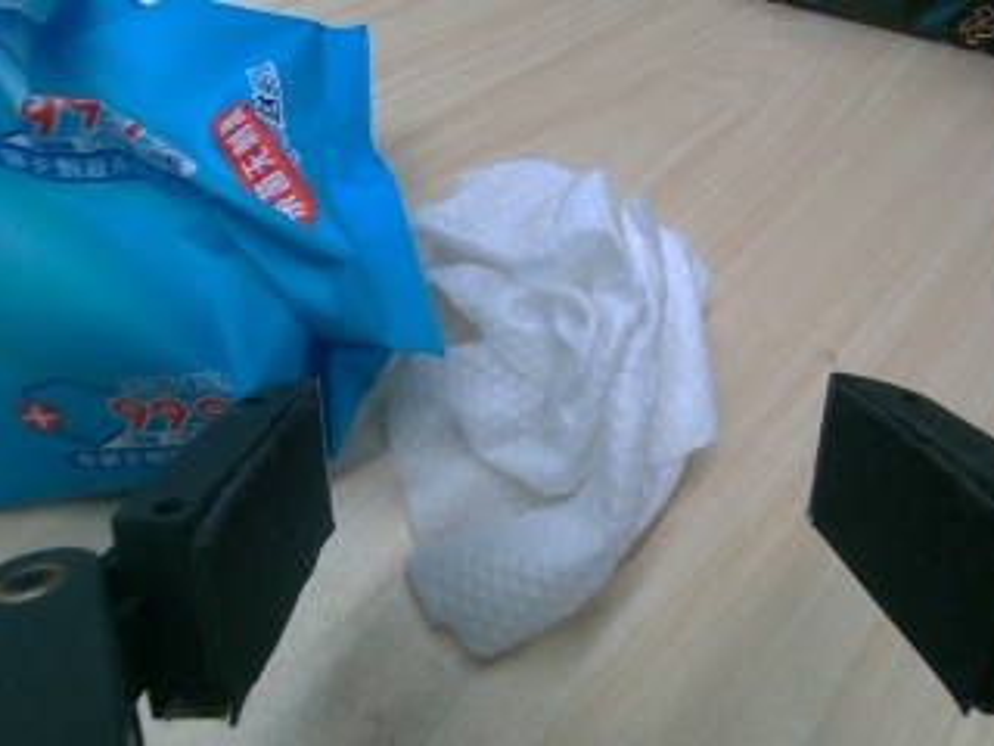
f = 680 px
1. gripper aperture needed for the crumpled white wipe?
0.075 metres
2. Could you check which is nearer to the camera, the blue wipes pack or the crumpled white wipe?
The blue wipes pack
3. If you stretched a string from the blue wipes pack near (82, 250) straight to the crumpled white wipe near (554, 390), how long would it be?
0.092 metres
